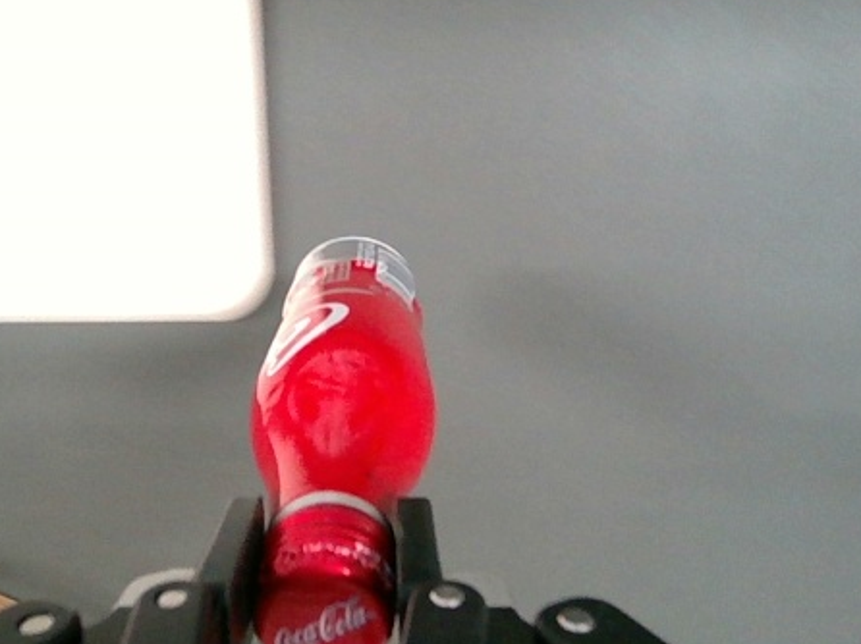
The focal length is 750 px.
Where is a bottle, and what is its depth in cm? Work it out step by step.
Location: (342, 419)
Edges: (255, 456), (427, 456)
Apparent size = 427 - 255 = 172 px
Real size ≈ 4.1 cm
Depth = focal length * real size / apparent size = 750 * 4.1 / 172 = 17.9 cm
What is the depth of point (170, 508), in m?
0.490
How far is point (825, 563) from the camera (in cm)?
46.6
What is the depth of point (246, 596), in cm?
13.5
